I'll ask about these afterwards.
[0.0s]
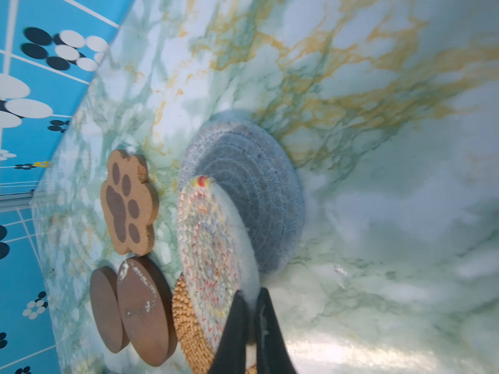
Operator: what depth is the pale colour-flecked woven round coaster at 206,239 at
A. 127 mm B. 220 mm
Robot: A.
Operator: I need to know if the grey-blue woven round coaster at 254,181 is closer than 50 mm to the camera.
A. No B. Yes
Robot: A.
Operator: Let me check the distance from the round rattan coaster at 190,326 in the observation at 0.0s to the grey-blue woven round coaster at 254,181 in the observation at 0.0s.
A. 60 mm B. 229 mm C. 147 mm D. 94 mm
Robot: C.
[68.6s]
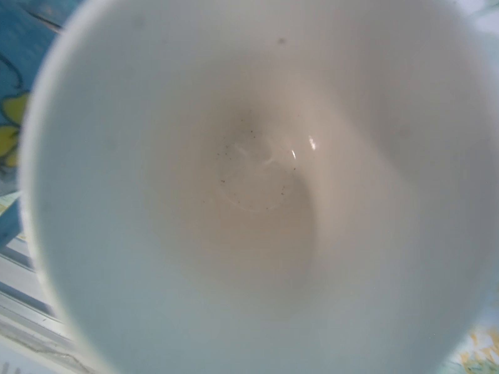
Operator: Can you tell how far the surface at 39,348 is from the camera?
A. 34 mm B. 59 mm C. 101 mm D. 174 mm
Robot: D.
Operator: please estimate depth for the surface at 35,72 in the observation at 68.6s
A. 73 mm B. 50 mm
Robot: A.
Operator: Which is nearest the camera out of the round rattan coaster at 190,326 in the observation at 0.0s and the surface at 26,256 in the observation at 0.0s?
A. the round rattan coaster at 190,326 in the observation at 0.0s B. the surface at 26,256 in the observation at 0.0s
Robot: A.
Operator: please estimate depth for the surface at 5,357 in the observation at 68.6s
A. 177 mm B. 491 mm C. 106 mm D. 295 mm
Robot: A.
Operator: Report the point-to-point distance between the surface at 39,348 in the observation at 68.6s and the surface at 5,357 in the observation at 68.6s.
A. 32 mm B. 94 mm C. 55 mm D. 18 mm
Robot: A.
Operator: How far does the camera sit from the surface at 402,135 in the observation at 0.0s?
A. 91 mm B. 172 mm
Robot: A.
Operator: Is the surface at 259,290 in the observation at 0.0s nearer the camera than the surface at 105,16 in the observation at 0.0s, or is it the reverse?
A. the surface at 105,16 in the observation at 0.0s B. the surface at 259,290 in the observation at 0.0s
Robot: B.
